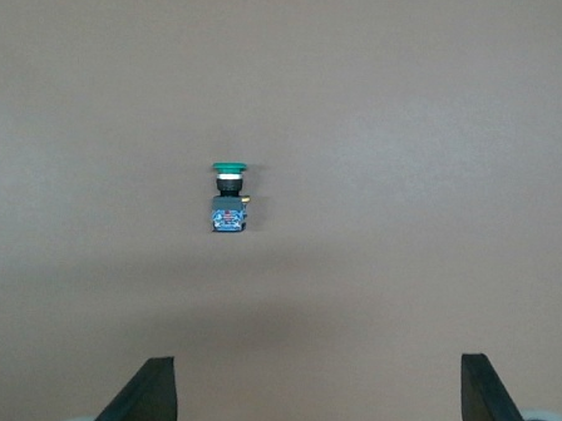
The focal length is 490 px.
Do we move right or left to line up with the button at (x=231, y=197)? Left.
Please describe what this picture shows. The picture shows a small push-button component with a green cap and a blue section lying on a plain greyish-beige surface, with two dark gripper fingers at the lower edge.
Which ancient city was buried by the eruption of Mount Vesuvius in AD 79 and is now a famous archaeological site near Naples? The city was Pompeii.
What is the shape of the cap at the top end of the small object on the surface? The cap appears to be a flat, rounded disc seen from the side.
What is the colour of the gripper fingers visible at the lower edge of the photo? Black or very dark grey
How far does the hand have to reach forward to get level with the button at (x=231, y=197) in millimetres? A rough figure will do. 387 mm.
